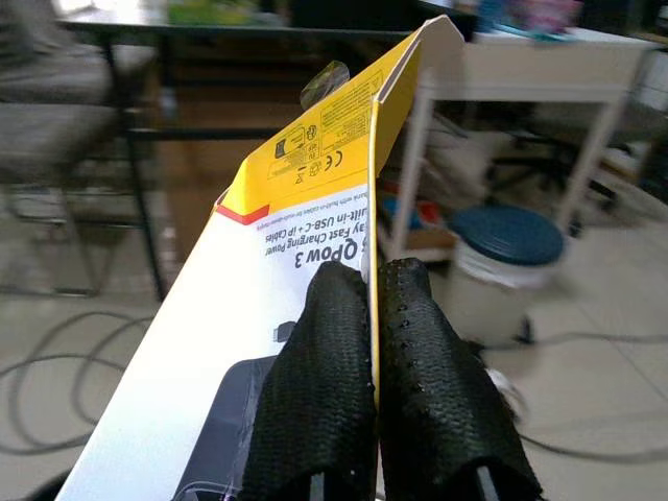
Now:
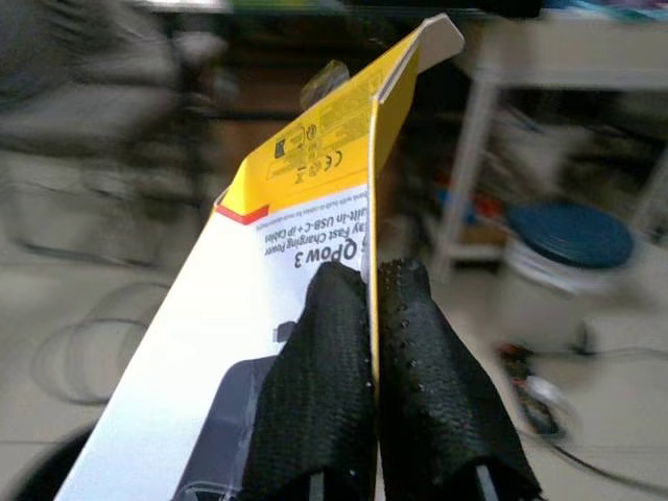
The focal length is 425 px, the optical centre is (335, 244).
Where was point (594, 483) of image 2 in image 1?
[546, 460]
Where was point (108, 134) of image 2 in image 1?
[42, 158]
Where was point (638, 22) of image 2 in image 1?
[549, 43]
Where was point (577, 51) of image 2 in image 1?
[502, 69]
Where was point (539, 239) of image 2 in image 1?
[482, 241]
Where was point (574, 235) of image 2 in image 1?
[512, 235]
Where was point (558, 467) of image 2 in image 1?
hidden
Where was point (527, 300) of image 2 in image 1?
[475, 298]
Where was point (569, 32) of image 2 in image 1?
[494, 52]
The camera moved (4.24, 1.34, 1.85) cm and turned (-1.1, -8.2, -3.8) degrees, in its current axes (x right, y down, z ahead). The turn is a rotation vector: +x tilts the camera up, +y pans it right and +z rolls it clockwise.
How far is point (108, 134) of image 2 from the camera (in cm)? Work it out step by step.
In image 1: (42, 158)
Lens distortion: small
Corrected for the turn = (42, 158) rotated by (1.1, 8.2, 3.8) degrees = (129, 141)
Disparity in x = 129 - 108 = 21 px
Pixels from centre = 129 - 335 = -206 px
Depth = (focal length · move right - pixels from centre · move ahead) / disparity = (425 · 4.24 - (-206) · 1.85) / 21 = (1802 - (-381.1)) / 21 = 2183.1 / 21 = 104.0 cm
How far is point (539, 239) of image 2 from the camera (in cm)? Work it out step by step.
In image 1: (482, 241)
Lens distortion: small
Corrected for the turn = (482, 241) rotated by (1.1, 8.2, 3.8) degrees = (554, 245)
Disparity in x = 554 - 539 = 15 px
Pixels from centre = 554 - 335 = 219 px
Depth = (focal length · move right - pixels from centre · move ahead) / disparity = (425 · 4.24 - 219 · 1.85) / 15 = (1802 - 405.15) / 15 = 1396.85 / 15 = 93.1 cm
